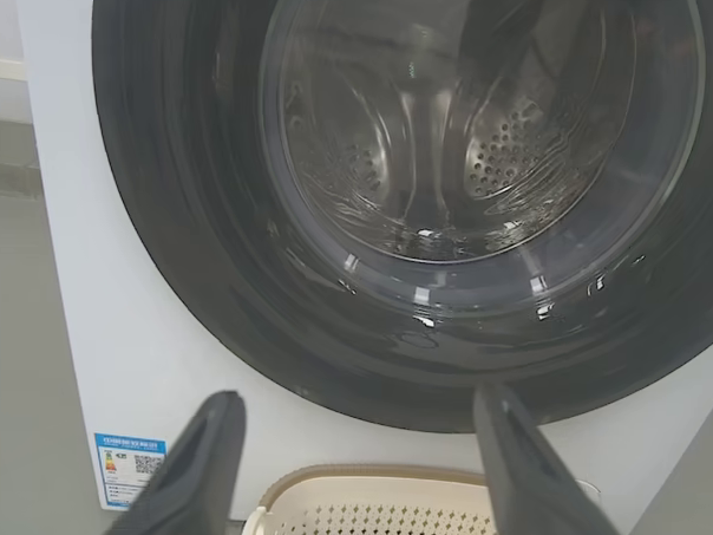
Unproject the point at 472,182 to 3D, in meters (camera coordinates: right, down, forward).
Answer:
(0.091, -0.066, 0.460)

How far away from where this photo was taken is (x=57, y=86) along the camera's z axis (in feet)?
1.28

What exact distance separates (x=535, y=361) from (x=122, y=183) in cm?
32.9

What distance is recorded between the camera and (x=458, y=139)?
1.457 feet

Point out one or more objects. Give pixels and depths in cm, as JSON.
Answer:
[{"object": "steel drum", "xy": [484, 124], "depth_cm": 43.6}]

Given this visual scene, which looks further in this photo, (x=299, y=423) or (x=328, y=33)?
(x=299, y=423)

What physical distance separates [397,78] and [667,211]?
0.707 ft

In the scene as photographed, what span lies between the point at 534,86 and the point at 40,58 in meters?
0.33

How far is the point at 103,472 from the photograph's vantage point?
0.57 metres

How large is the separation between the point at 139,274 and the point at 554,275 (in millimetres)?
327

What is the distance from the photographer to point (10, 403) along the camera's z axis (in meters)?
0.73

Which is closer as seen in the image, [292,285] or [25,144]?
[292,285]

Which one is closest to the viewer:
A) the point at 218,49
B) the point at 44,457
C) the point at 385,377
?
the point at 218,49

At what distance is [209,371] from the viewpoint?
502 millimetres

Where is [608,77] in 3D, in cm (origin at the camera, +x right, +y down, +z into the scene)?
(17.4, -13.1, 40.4)

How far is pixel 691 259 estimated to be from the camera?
415mm

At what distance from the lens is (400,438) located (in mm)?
542

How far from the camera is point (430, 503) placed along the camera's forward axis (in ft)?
1.82
